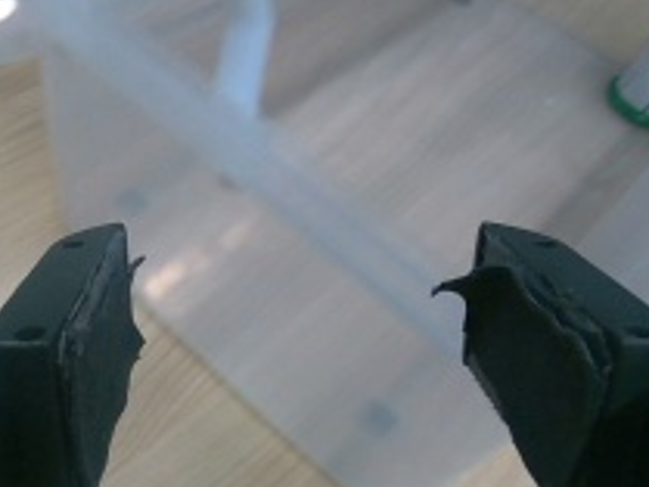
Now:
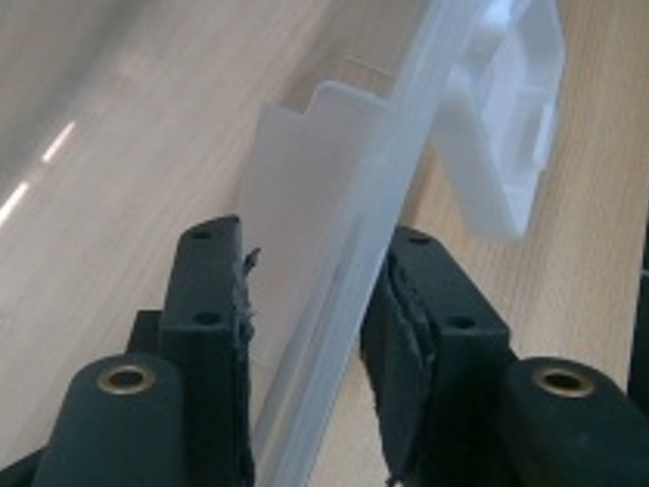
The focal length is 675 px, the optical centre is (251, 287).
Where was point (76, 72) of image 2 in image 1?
[432, 139]
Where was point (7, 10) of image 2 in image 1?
[391, 89]
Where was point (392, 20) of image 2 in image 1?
out of view
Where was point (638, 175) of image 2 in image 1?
out of view
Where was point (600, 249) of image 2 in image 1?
out of view
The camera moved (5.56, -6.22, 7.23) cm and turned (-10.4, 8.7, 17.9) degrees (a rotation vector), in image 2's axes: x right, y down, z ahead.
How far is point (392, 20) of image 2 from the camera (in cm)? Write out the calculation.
Same point in image 1: out of view, so can't triangulate
Depth by eye ≈ 25.5 cm
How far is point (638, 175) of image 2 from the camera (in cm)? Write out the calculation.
Same point in image 1: out of view, so can't triangulate
Depth by eye ≈ 23.7 cm
